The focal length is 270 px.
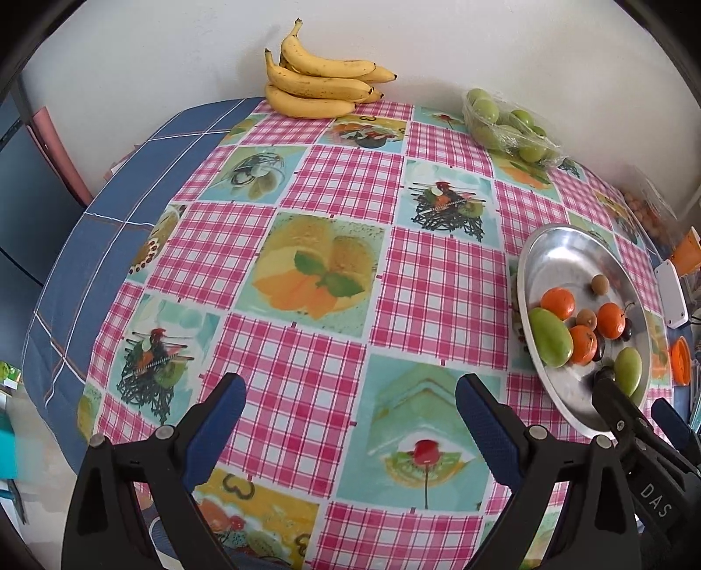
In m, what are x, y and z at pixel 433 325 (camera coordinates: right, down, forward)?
(0.070, 0.020, 0.216)

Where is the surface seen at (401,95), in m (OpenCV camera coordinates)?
(0.098, -0.382, 0.385)

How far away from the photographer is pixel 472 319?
0.217 metres

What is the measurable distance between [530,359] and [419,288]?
124mm

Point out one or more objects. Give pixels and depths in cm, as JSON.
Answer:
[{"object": "plate", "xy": [553, 254], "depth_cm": 23.9}]

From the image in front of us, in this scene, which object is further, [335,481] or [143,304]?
[143,304]

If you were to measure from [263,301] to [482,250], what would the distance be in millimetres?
218

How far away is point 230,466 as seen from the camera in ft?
0.541

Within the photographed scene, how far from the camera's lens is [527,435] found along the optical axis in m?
0.063

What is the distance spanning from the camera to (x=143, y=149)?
0.388 m

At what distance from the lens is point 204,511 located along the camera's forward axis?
145 mm

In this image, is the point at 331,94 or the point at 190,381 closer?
the point at 190,381

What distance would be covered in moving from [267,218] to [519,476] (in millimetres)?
289

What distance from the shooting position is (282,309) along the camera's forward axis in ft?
0.734

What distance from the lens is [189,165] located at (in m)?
0.328

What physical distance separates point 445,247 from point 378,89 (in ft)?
1.204

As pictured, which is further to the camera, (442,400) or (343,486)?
(442,400)

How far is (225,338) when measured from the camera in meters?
0.212
